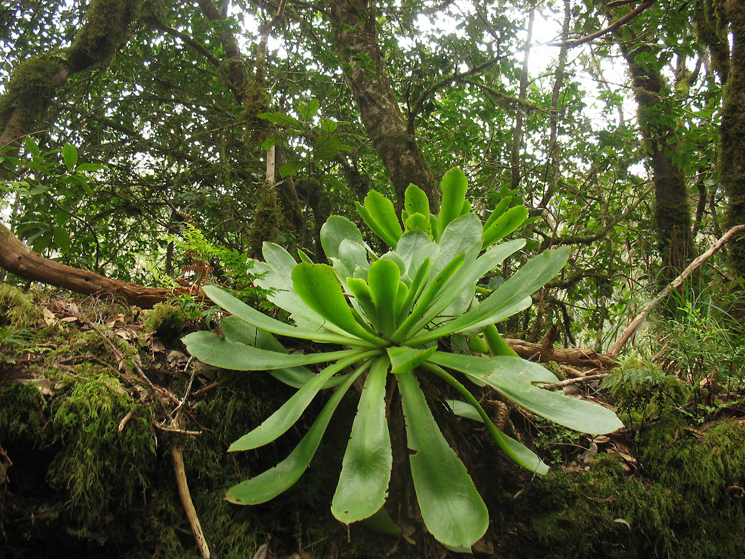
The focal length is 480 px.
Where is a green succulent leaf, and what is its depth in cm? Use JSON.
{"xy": [529, 394], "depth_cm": 50.1}
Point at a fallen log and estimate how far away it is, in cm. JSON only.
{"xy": [562, 354], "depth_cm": 77.1}
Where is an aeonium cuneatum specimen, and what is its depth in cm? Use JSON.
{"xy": [395, 348], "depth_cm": 52.3}
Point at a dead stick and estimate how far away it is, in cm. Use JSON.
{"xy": [573, 381], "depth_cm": 67.7}
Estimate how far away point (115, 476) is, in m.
0.43
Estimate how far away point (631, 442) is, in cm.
57.6
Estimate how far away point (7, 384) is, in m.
0.42
